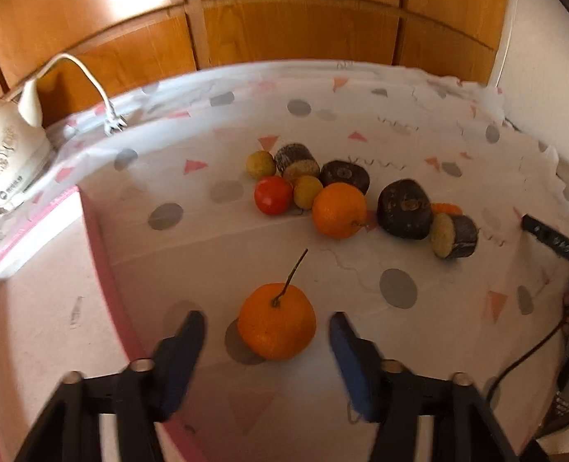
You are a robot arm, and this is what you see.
dist the point at (220,204) to the point at (182,151), in cm? A rough figure will do. Tell me briefly.
Answer:
I get 10 cm.
Which is at less depth: the point at (237,167) or the point at (332,295)? Tell me briefly.
Answer:
The point at (332,295) is in front.
Find the distance between the point at (237,167) and the point at (220,334). Measure in cm. A rough figure will do. Tell me briefly.
Answer:
Estimated: 15 cm.
Please report the distance between the lens and the point at (220,334). Measure in cm. A rough figure will do. Tell me briefly.
Answer:
About 14 cm from the camera.
Measure the straight-line distance from the point at (330,93) to the point at (304,134). Measure in cm. A rough figure will do. Tell me briefly.
Answer:
It's about 10 cm.
How much greater is the camera distance to the point at (304,134) than to the point at (220,204), in cm? A rough figure will do. Tell me briefly.
Answer:
Something like 7 cm.
Pick the farther one: the point at (182,151) or the point at (330,93). Tell me briefly.
Answer:
It would be the point at (330,93).
